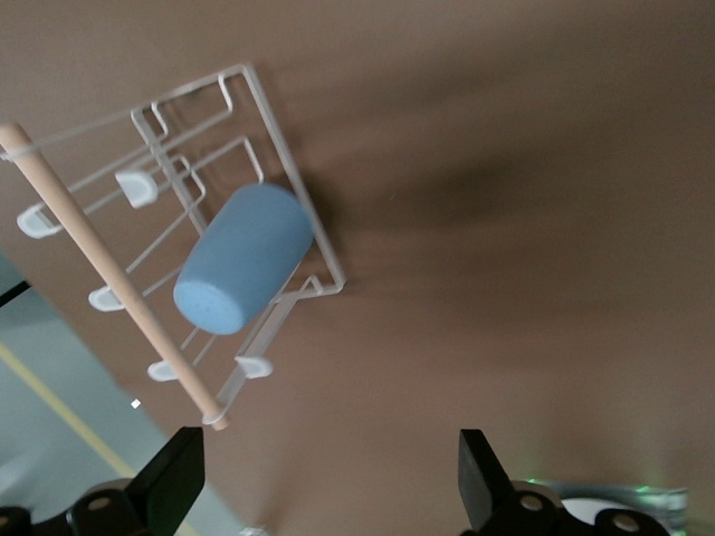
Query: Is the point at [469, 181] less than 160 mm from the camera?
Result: No
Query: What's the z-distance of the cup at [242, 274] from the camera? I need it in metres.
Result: 0.298 m
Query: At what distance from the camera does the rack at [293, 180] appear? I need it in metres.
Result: 0.402 m
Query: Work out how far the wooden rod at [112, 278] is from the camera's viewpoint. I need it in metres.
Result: 0.283 m
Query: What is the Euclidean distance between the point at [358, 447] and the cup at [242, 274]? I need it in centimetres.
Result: 42.7 cm
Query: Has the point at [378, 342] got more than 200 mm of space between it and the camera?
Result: Yes
